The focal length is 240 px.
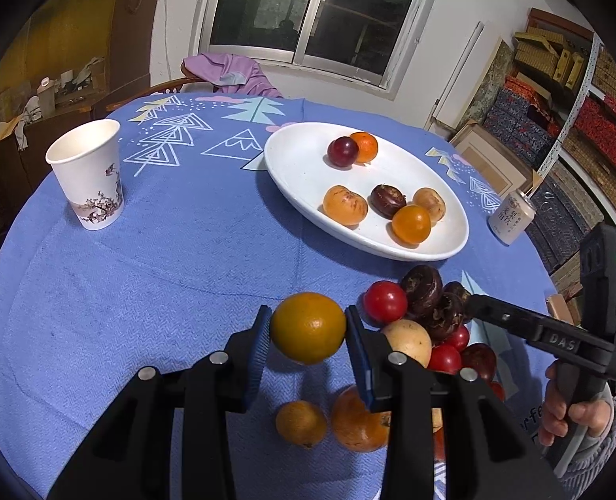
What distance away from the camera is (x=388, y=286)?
16.8cm

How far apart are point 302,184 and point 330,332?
0.187 m

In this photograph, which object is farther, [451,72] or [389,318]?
[451,72]

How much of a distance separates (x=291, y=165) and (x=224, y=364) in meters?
0.240

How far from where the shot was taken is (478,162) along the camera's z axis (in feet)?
3.622

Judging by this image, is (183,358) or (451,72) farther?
(451,72)

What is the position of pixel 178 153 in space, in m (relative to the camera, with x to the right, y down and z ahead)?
(-0.163, -0.123, 0.260)

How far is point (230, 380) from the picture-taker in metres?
0.070

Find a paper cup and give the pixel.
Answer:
(87, 174)

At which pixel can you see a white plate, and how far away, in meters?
(303,178), 0.264 meters

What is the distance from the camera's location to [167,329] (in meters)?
0.135

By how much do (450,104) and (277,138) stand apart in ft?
5.004

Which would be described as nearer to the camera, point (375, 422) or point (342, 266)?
point (375, 422)

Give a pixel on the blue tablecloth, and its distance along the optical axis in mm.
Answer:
[172,269], 163 mm

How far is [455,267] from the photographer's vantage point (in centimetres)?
24.8

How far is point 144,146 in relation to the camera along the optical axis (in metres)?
0.257

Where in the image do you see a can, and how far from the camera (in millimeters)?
(511, 218), 301 millimeters

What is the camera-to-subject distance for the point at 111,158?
0.451 ft

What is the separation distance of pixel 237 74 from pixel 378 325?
102.9cm

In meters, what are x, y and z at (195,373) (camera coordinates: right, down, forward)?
(-0.037, 0.041, 0.067)

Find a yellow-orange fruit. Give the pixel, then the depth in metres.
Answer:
[308,327], 0.103 metres

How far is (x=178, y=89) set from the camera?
77.3cm
